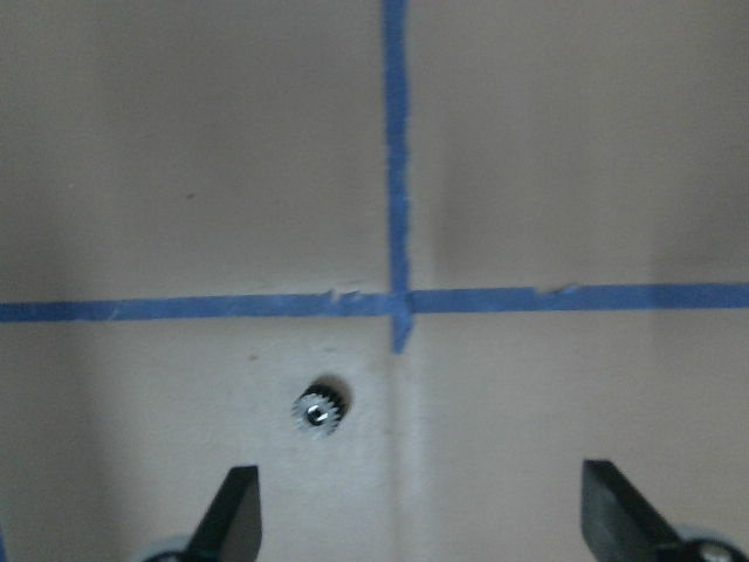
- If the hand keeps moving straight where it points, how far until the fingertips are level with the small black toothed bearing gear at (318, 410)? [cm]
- 11.0 centimeters.
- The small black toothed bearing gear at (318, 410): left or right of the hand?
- Left.
